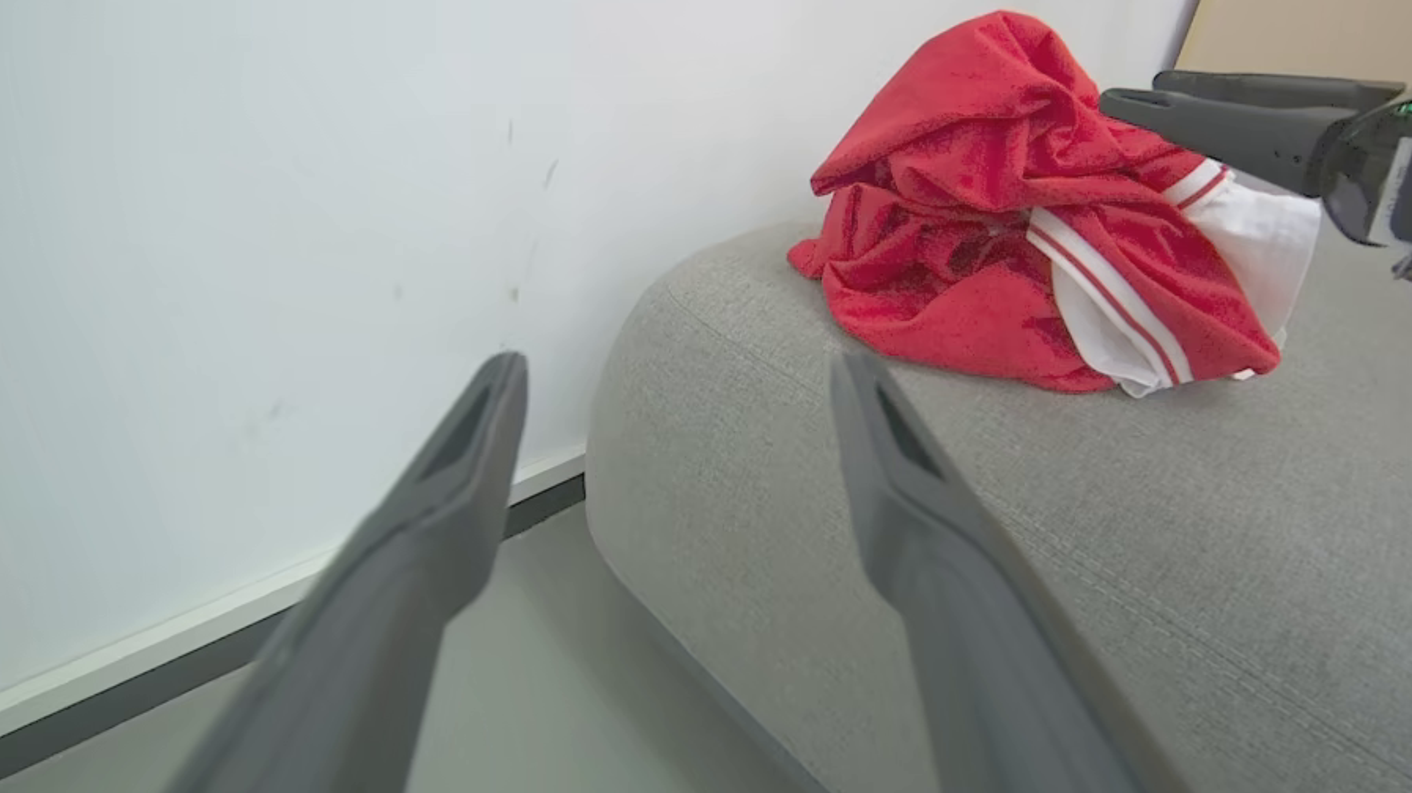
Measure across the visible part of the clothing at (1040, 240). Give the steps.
True size: about 23.1 cm
Edge pixels: (858, 119), (1241, 373)
Apparent size = sqrt((1241 - 858)^2 + (373 - 119)^2) = 460 px
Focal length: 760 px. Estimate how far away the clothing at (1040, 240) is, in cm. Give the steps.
Depth = focal length * true size / apparent size = 760 * 23.1 / 460 = 38.2 cm
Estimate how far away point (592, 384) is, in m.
0.704
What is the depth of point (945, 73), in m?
0.383
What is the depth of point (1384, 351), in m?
0.449
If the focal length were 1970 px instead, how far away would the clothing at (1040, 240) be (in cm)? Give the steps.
Depth = focal length * true size / apparent size = 1970 * 23.1 / 460 = 98.9 cm
